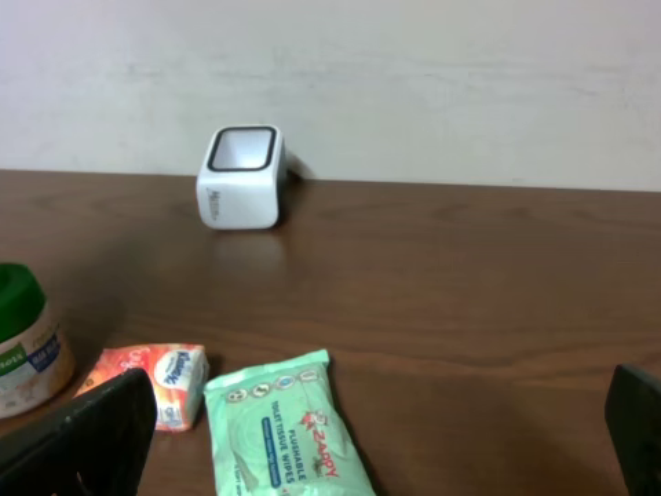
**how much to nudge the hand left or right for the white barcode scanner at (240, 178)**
Around 14.8 cm to the left.

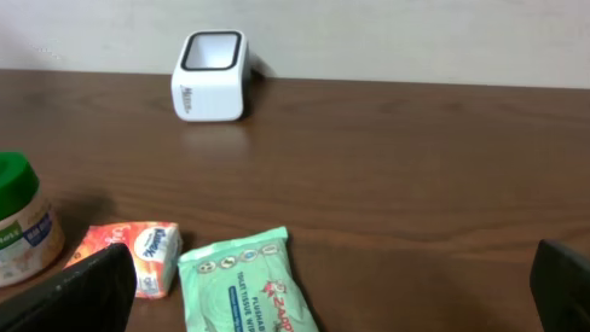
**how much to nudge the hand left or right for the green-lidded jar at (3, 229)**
Around 22.7 cm to the left.

